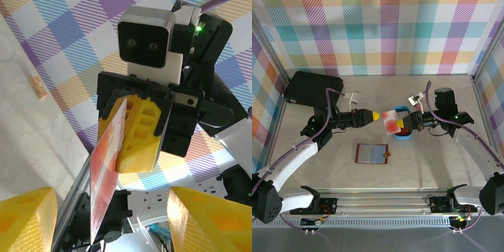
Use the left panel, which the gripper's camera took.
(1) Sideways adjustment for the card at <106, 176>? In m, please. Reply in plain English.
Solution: For the fingers to line up with the card at <106, 176>, the hand should shift 0.003 metres to the left.
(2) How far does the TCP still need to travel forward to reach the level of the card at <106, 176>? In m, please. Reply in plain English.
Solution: For the fingertips to be even with the card at <106, 176>, the arm must advance 0.039 metres.
